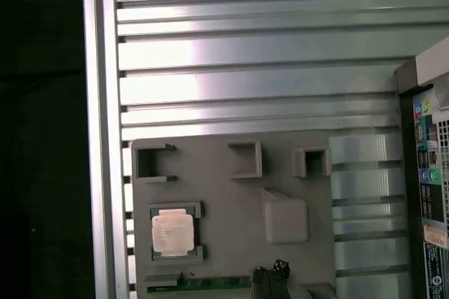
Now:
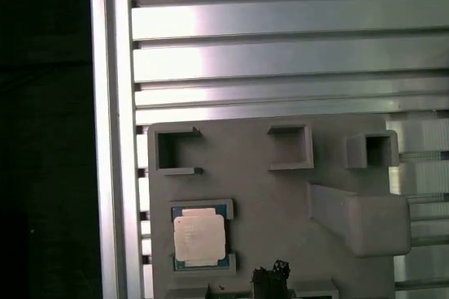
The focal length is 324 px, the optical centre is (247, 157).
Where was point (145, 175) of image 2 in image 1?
[129, 182]
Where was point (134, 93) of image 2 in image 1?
[121, 113]
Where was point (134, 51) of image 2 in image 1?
[121, 79]
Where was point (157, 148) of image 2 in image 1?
[137, 161]
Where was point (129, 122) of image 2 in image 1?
[116, 137]
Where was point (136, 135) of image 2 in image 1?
[122, 148]
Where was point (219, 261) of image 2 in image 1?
[188, 252]
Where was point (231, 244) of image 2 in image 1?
[200, 238]
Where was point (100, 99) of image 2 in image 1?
[92, 119]
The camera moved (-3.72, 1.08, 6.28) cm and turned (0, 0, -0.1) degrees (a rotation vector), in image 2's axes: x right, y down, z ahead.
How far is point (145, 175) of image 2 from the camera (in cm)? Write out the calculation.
Same point in image 1: (129, 182)
Lens distortion: small
With the camera's turn undone = (129, 182) rotated by (0, 0, 0.1) degrees = (129, 182)
Shift in x = 129 − 145 = -16 px
Pixels from centre = 129 − 247 = -118 px
Depth = (focal length × move right − pixels from centre × move ahead) / shift = (324 × (-3.72) − (-118) × 6.28) / (-16) = (-1205.28 − (-741.04)) / (-16) = -464.24 / (-16) = 29.0 cm
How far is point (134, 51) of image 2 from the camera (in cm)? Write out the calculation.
Same point in image 1: (121, 79)
Lens distortion: small
With the camera's turn undone = (121, 79) rotated by (0, 0, 0.1) degrees = (121, 79)
Shift in y = 79 − 51 = 28 px
Pixels from centre = 79 − 157 = -78 px
Depth = (focal length × move down − pixels from centre × move ahead) / shift = (324 × 1.08 − (-78) × 6.28) / 28 = (349.92 − (-489.84)) / 28 = 839.76 / 28 = 30.0 cm
